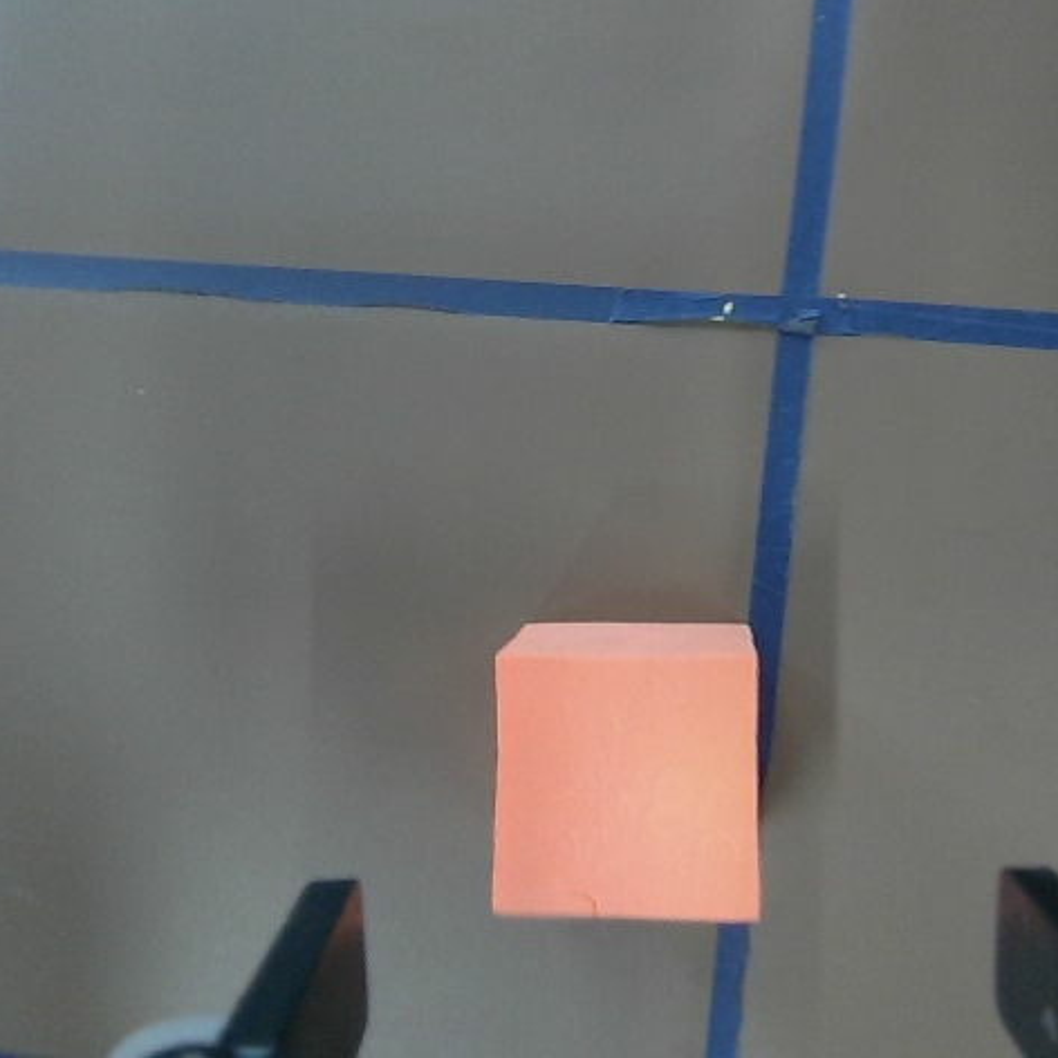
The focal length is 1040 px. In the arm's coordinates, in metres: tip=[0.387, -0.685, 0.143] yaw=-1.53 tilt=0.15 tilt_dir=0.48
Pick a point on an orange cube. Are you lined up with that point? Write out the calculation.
Orange cube: pixel (624, 720)
Where the gripper would land: (674, 795)
Error right in the picture: about -0.011 m
Error up in the picture: about 0.016 m
Picture right, in the arm's axes = (cos(yaw), sin(yaw)) = (cos(-1.53), sin(-1.53)) = (0.041, -0.999)
Picture up, in the arm's axes = (-sin(yaw), cos(yaw)) = (0.999, 0.041)
Move = error right * picture right + error up * picture up = -0.011 * (0.041, -0.999) + 0.016 * (0.999, 0.041) = (0.016, 0.012) m
New position = tip + move = (0.387, -0.685) + (0.016, 0.012) = (0.403, -0.673) m
Length of the move = sqrt(0.016^2 + 0.012^2) = 0.02000 m
Lined up (within 0.02 m)? 0.02000 >= 0.02, so no
